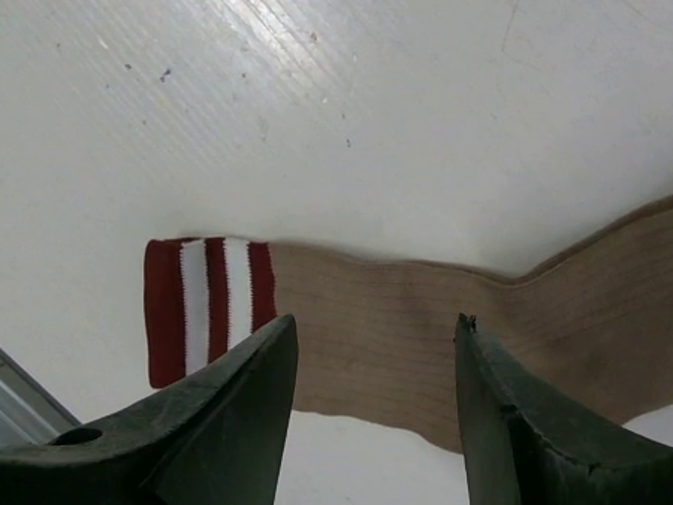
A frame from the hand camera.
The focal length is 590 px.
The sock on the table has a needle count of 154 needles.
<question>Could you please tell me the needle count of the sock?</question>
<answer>154 needles</answer>
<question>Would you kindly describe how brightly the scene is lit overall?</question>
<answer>Rather dim, with a glare near the top</answer>
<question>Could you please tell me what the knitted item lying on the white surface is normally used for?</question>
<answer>Wearing on the foot</answer>
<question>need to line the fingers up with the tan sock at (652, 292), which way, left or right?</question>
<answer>Right, as far as I can tell.</answer>
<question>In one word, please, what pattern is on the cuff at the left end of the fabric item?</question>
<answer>Stripes</answer>
